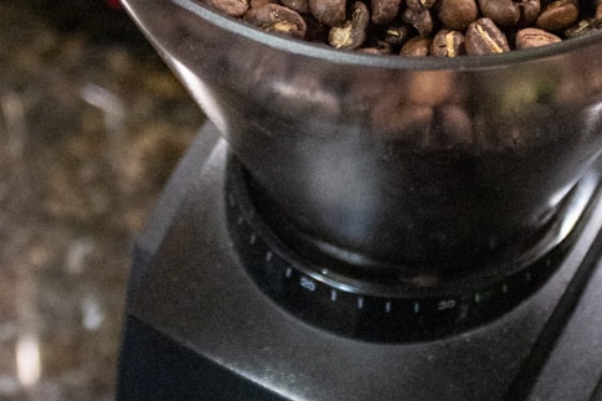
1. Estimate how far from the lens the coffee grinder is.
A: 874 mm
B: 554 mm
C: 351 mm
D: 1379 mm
B: 554 mm
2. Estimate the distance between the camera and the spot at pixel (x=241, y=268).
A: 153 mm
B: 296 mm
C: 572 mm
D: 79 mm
C: 572 mm
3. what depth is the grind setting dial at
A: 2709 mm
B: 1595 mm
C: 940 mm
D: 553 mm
D: 553 mm
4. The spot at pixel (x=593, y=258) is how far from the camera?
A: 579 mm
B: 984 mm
A: 579 mm
